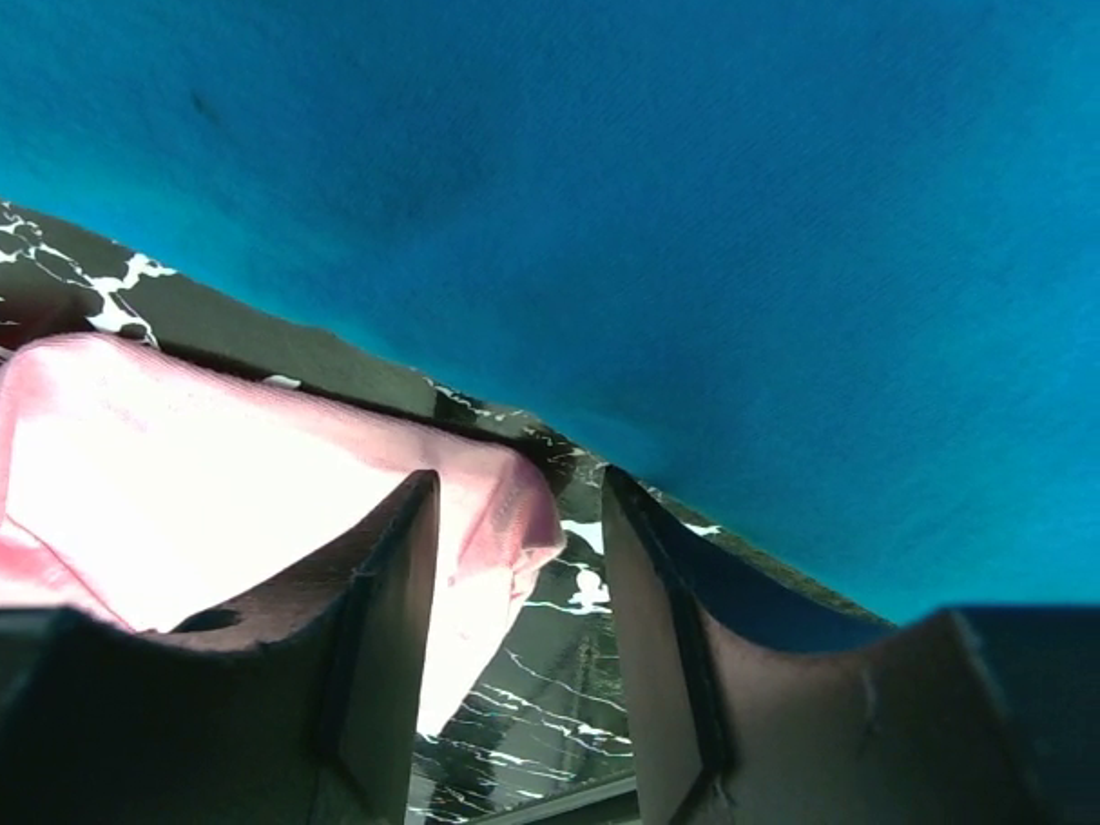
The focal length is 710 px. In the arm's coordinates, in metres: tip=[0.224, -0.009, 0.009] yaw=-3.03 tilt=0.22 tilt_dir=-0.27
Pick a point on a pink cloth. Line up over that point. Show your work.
Pink cloth: at (107, 466)
Spot straight below the gripper: (518, 490)
Error right in the picture ≈ -0.108 m
Error up in the picture ≈ -0.020 m, after correcting for the viewing angle (in raw pixels, the point is above the landing spot)
Picture right, in the arm's axes = (cos(yaw), sin(yaw)) = (cos(-3.03), sin(-3.03)) = (-0.994, -0.111)
Picture up, in the arm's axes = (-sin(yaw), cos(yaw)) = (0.111, -0.994)
Move = error right * picture right + error up * picture up = -0.108 * (-0.994, -0.111) + (-0.020) * (0.111, -0.994) = (0.105, 0.032) m
Goal = tip + move = (0.224, -0.009) + (0.105, 0.032) = (0.329, 0.023) m
Distance to move = sqrt(0.105^2 + 0.032^2) = 0.110 m
Lined up already (within 0.02 m)? 0.110 >= 0.02, so no
